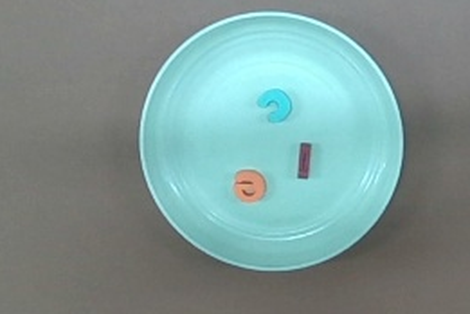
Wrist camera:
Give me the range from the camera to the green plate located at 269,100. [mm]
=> 535 mm
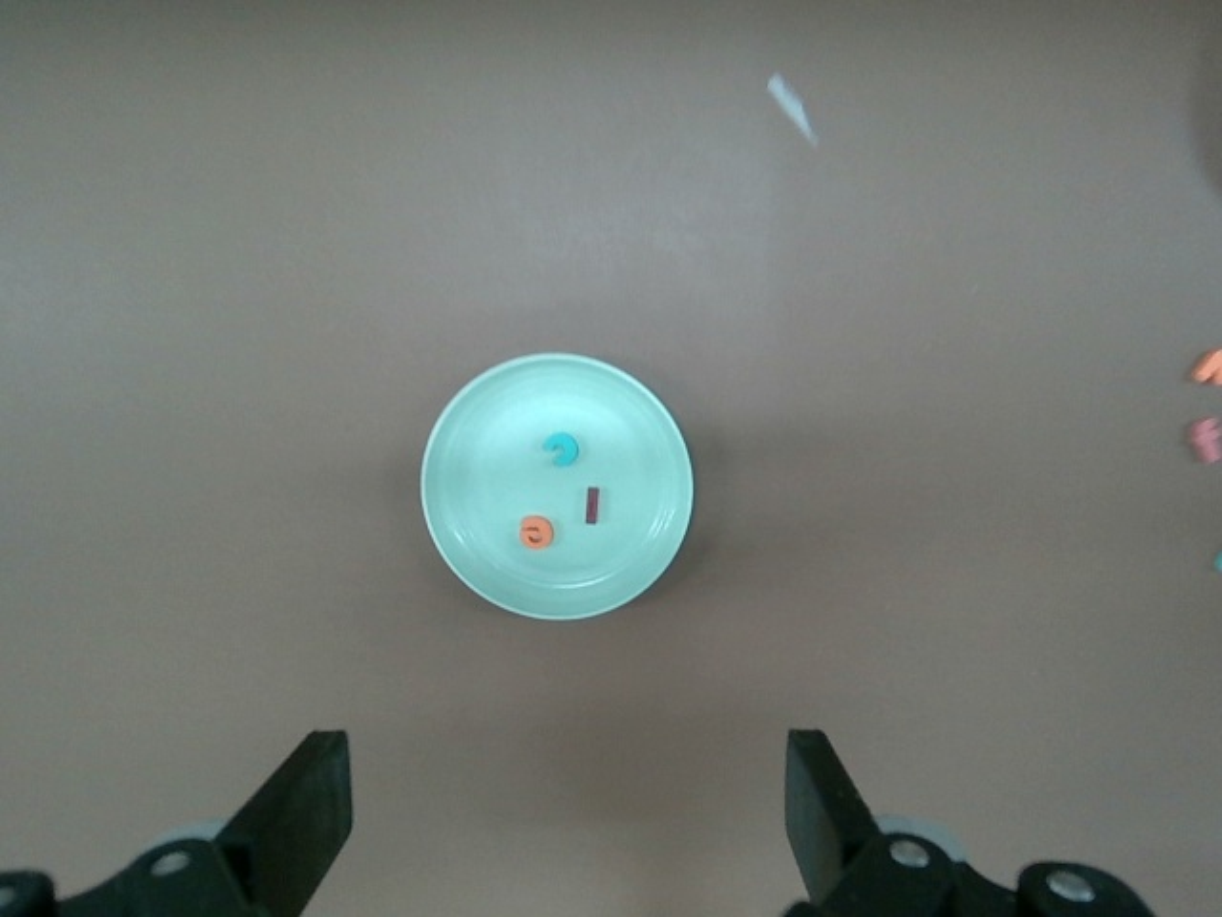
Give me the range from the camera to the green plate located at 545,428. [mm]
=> 551 mm
